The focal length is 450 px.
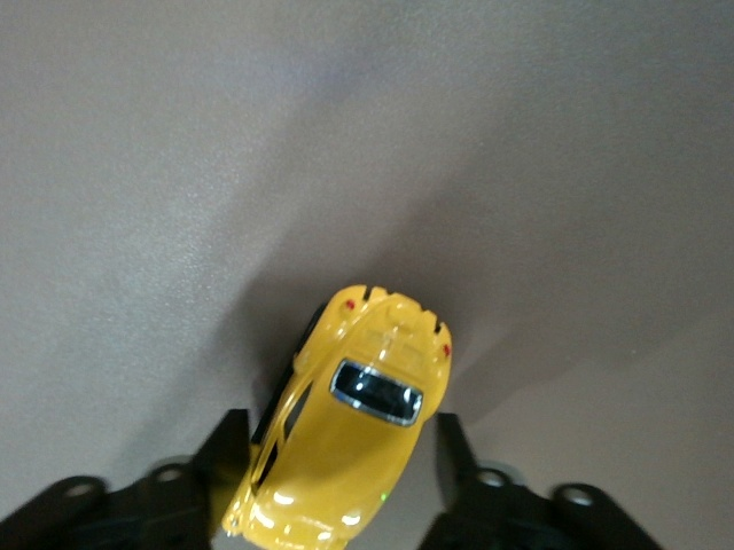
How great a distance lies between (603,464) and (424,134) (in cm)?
14.0

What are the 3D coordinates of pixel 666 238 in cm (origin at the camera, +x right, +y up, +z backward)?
(9.4, 1.3, -13.9)

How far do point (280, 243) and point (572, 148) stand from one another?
0.093m

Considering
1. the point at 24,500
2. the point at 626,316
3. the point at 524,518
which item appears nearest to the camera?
the point at 524,518

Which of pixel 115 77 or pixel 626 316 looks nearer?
pixel 115 77

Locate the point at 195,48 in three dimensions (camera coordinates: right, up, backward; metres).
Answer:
(-0.048, 0.064, -0.121)

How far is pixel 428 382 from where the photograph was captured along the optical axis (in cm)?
12.8

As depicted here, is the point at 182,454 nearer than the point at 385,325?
No

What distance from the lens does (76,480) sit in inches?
4.11

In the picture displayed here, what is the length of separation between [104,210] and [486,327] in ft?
0.418

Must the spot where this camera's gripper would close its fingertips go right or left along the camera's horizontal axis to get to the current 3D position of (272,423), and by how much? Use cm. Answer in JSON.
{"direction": "left", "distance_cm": 2.0}

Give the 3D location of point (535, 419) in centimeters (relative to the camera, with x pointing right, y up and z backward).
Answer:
(6.0, -5.1, -16.2)

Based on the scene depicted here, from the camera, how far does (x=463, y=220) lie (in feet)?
0.451

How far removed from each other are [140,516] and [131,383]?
0.066 meters

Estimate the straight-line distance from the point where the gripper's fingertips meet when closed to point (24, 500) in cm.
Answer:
12.9

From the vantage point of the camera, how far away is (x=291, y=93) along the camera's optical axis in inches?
4.93

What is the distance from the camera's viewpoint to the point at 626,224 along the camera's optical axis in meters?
0.138

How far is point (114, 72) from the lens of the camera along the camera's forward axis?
0.123 meters

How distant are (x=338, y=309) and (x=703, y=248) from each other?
117mm

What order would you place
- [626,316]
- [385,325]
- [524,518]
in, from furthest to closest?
[626,316] > [385,325] > [524,518]

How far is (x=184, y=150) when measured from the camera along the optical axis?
13.0 cm

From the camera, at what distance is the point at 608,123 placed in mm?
128

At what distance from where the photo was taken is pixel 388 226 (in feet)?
0.453

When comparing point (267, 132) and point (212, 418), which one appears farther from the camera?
point (212, 418)

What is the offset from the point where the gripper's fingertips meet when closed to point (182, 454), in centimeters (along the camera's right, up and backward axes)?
(-6.1, -0.4, -0.3)

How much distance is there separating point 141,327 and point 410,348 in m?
0.092

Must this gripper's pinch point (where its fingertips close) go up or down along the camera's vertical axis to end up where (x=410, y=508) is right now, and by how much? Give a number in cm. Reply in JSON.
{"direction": "down", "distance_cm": 2.9}
